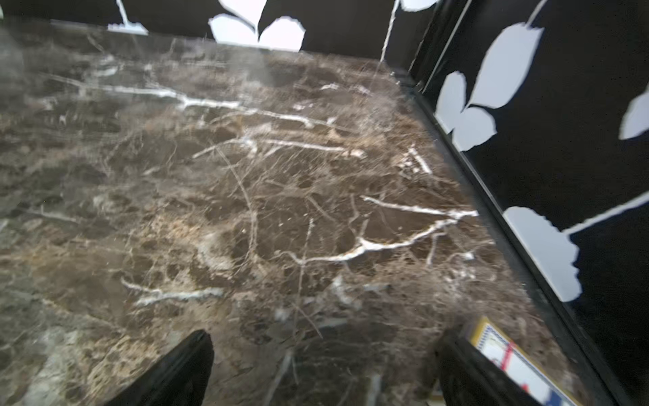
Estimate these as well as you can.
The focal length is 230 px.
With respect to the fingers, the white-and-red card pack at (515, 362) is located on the right.
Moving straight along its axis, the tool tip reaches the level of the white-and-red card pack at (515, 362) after 19 mm.
